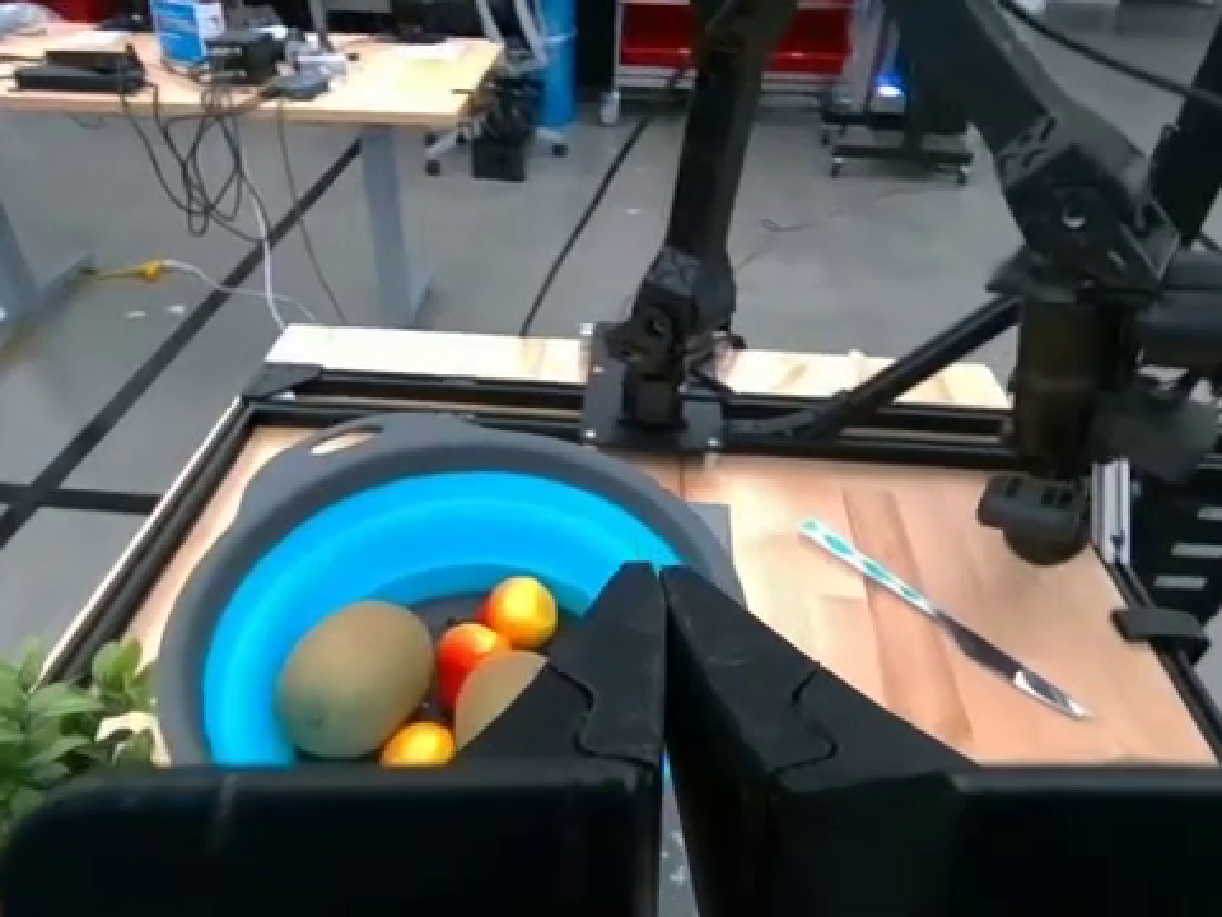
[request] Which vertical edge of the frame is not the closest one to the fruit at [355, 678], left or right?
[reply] right
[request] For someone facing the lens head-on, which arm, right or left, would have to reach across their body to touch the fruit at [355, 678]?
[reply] left
